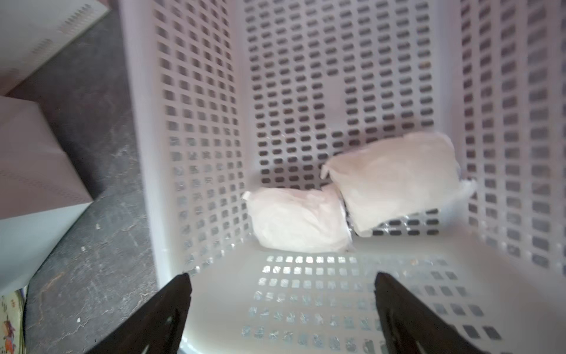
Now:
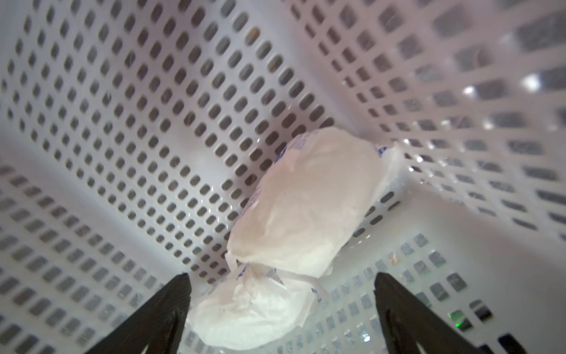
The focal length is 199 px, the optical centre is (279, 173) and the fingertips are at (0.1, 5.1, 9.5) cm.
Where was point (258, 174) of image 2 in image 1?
[362, 142]
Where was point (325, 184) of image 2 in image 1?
[426, 164]
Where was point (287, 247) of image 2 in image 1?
[373, 185]
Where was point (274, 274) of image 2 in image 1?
[343, 201]
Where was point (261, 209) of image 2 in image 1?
[368, 154]
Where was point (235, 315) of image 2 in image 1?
[301, 206]
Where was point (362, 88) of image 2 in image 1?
[476, 132]
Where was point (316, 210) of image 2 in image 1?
[408, 176]
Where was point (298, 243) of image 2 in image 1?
[382, 187]
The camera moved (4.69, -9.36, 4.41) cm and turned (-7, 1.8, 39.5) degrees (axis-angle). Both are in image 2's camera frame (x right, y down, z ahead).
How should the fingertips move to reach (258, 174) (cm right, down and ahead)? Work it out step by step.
In image 1: (362, 142)
Lens distortion: small
Corrected for the turn = (362, 142) rotated by (7, -1.8, -39.5) degrees = (311, 73)
Shift in y = 73 - 174 = -101 px
Pixels from centre = 73 - 173 = -100 px
Depth = (focal length · move down - pixels from centre · move ahead) / shift = (199 · (-9.36) - (-100) · 4.41) / (-101) = (-1862.64 - (-441)) / (-101) = -1421.64 / (-101) = 14.1 cm
Right of the camera = (x - centre x) · depth / focal length = (258 - 279) · 14.1 / 199 = -1.5 cm
Down from the camera = (y - centre y) · depth / focal length = (174 - 173) · 14.1 / 199 = 0.1 cm
From the fingertips = (right, down, depth) - fingertips = (-1.5, 0.1, 14.1) - (0.1, 5.1, 9.5) = (-1.6, -5.0, 4.6) cm
Would closing now pinch that exact spot? no
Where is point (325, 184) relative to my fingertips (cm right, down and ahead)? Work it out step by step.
In image 1: (426, 164)
Lens distortion: small
Corrected for the turn = (426, 164) rotated by (7, -1.8, -39.5) degrees = (375, 50)
Shift in y = 50 - 184 = -134 px
Pixels from centre = 50 - 173 = -123 px
Depth = (focal length · move down - pixels from centre · move ahead) / shift = (199 · (-9.36) - (-123) · 4.41) / (-134) = (-1862.64 - (-542.43)) / (-134) = -1320.21 / (-134) = 9.9 cm
Right of the camera = (x - centre x) · depth / focal length = (325 - 279) · 9.9 / 199 = 2.3 cm
Down from the camera = (y - centre y) · depth / focal length = (184 - 173) · 9.9 / 199 = 0.5 cm
From the fingertips = (right, down, depth) - fingertips = (2.3, 0.5, 9.9) - (0.1, 5.1, 9.5) = (2.2, -4.6, 0.4) cm
Would closing now pinch that exact spot? no
